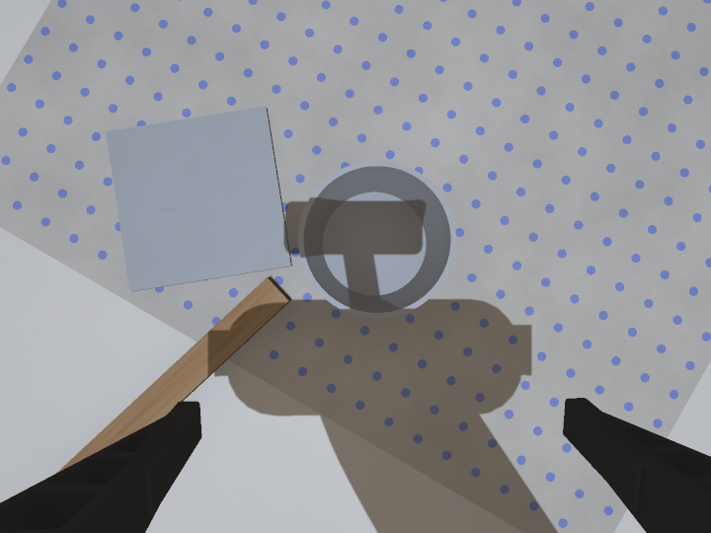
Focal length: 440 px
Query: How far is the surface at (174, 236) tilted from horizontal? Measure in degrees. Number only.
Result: 0
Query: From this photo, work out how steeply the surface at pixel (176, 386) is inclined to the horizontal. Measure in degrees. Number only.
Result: 0
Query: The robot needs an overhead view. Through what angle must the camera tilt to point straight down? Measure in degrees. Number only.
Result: 1
